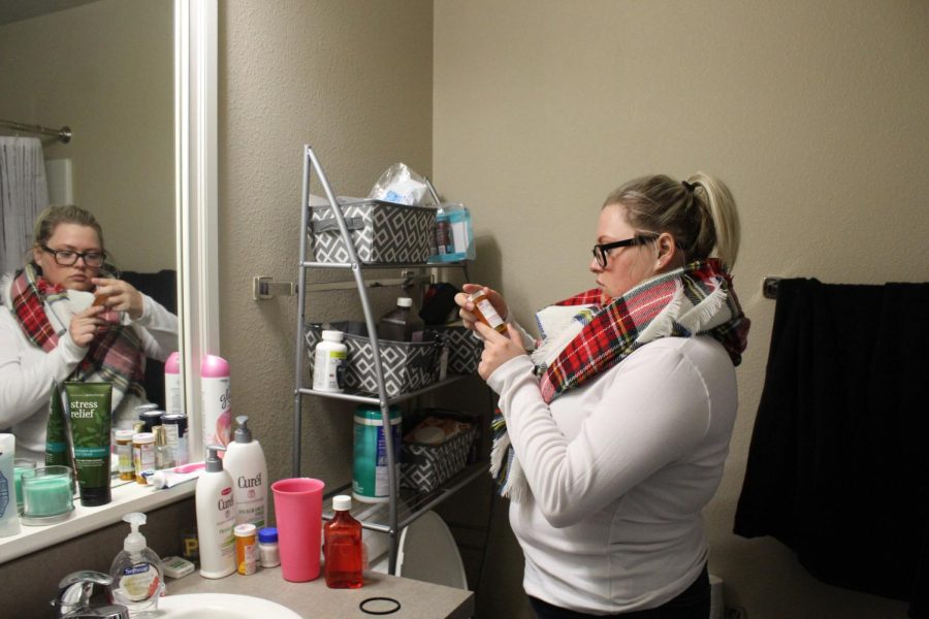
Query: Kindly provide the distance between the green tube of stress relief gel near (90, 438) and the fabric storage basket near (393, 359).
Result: Around 0.58 metres.
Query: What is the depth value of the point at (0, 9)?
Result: Around 1.21 metres.
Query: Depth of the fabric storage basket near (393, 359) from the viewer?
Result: Around 1.65 metres.
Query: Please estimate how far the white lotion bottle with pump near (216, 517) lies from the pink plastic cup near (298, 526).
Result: Around 0.14 metres.
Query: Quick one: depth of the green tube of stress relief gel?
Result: Around 1.29 metres.
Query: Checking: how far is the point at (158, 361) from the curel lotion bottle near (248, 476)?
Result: Around 0.27 metres.
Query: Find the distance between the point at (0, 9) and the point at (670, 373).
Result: Around 1.09 metres.
